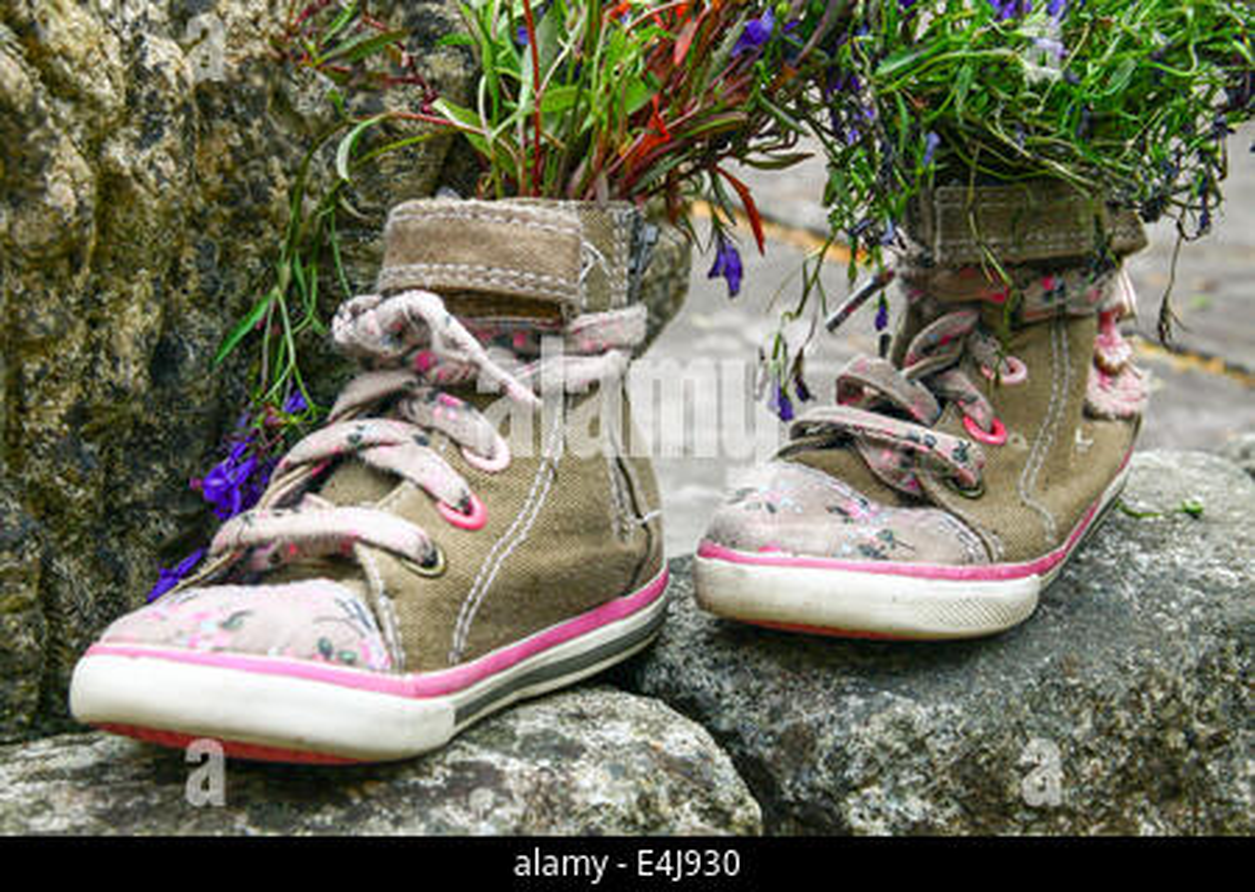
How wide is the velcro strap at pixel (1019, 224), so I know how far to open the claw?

It measures about 2.2 centimeters.

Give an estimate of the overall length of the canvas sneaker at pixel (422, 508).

It measures roughly 18.0 centimeters.

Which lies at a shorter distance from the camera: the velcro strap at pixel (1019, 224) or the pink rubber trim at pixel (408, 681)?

It's the pink rubber trim.

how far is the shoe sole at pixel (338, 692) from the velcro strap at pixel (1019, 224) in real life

Estimated: 25.0 centimeters.

